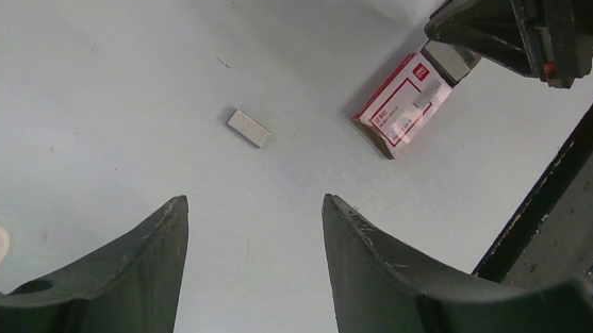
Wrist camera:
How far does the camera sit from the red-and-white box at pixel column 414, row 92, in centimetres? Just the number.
29.4

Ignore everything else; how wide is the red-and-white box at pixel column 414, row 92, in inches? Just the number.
1.6

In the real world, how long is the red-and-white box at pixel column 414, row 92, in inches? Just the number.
2.7

